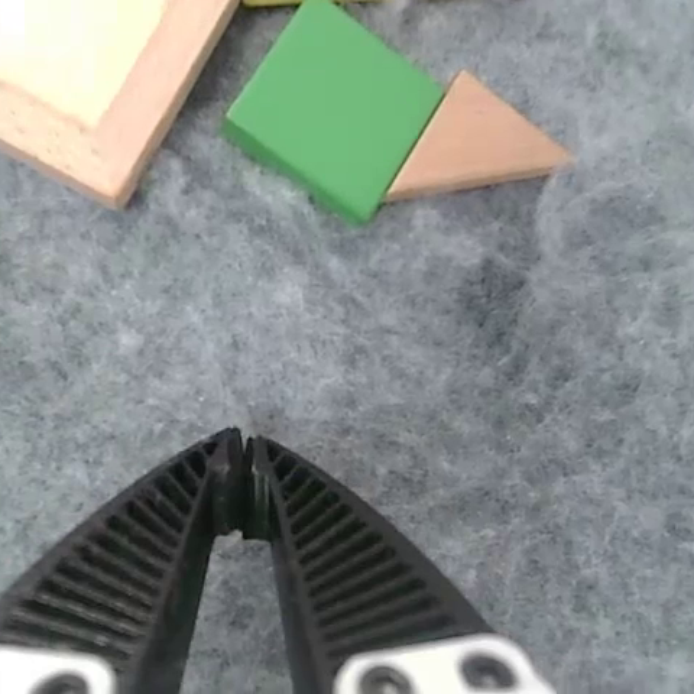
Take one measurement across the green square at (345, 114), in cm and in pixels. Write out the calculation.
Actual size ≈ 3.5 cm
Edges: (264, 60), (407, 156)
Size in pixels = √((407 - 264)² + (156 - 60)²) = 172 px
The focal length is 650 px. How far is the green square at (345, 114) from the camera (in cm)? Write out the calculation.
Distance = focal length × actual size / size in pixels = 650 × 3.5 / 172 = 13.2 cm
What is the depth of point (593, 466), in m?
0.150
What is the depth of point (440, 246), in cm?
14.5
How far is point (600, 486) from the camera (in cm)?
15.0
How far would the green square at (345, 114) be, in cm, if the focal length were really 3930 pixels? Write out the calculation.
Distance = focal length × actual size / size in pixels = 3930 × 3.5 / 172 = 80.0 cm
